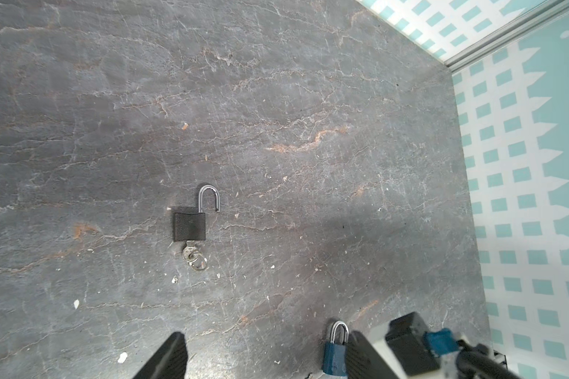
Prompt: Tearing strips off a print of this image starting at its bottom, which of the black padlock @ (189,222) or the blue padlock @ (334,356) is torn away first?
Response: The blue padlock.

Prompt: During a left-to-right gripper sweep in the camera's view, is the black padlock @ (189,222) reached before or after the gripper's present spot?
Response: Before.

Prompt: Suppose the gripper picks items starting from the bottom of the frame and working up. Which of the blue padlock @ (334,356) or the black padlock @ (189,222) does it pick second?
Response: The black padlock.

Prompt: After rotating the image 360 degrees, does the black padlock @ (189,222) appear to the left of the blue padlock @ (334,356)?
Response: Yes.

